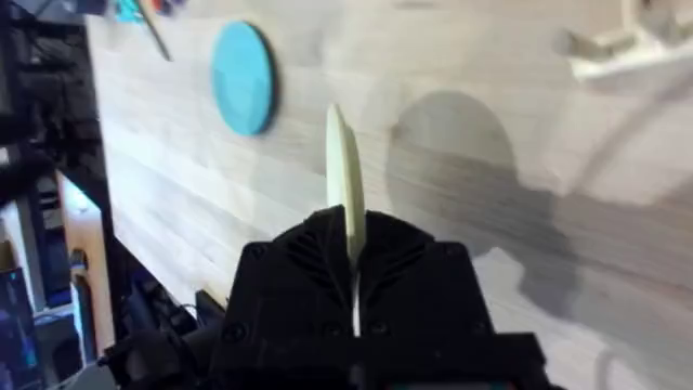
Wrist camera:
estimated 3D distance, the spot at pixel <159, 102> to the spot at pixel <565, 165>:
568 mm
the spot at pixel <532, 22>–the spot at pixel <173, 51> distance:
472 mm
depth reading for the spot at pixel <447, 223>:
277 mm
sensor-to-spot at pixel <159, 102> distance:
596 mm
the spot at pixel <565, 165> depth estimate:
216 mm
